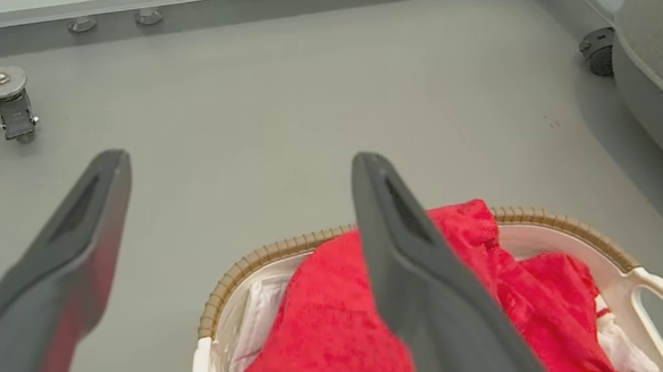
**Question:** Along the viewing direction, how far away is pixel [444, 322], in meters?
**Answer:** Looks like 0.078 meters.

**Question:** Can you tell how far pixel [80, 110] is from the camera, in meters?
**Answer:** Somewhere near 0.617 meters.

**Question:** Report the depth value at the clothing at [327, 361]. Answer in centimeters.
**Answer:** Close to 34.5 centimeters.

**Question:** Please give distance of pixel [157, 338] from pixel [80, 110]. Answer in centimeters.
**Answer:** Around 30.0 centimeters.

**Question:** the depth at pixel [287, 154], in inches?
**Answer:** Around 24.3 inches.

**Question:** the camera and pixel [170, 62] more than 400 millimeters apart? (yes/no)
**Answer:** Yes.

